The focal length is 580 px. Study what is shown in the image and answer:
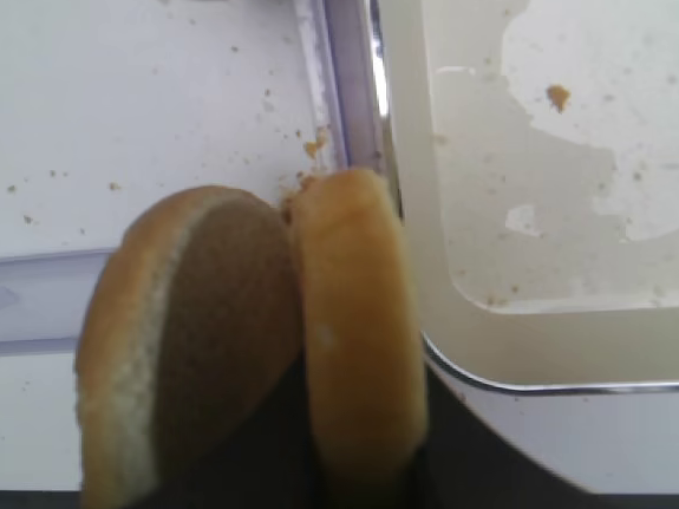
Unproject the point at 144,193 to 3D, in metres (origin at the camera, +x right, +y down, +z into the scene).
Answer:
(-0.059, -0.019, 0.177)

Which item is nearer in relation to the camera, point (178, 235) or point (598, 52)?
point (178, 235)

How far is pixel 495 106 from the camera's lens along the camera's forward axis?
0.484 feet

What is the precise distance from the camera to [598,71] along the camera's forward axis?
0.460 ft

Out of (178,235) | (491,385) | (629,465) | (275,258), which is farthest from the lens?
(629,465)

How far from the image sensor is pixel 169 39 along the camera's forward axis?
0.517ft

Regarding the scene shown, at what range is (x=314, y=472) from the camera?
70mm

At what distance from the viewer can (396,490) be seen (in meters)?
0.08

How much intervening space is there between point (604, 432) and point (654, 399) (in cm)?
1.9

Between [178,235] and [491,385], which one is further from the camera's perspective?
[491,385]

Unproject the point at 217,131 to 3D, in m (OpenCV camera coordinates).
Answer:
(-0.035, -0.035, 0.166)

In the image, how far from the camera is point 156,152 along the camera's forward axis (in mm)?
172

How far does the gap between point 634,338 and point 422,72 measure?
9.2 centimetres

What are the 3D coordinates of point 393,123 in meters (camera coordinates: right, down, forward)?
(0.014, -0.034, 0.150)

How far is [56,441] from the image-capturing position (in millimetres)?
224

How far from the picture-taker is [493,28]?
0.461 ft

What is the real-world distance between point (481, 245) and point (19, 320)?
158mm

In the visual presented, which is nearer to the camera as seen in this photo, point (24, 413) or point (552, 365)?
point (552, 365)

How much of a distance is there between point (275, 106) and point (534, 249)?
3.24 inches

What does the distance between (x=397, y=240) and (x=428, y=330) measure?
0.08 meters

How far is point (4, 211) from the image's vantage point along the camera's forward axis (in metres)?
0.19

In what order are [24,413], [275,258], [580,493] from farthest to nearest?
[24,413], [275,258], [580,493]

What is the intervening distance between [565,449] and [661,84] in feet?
0.38
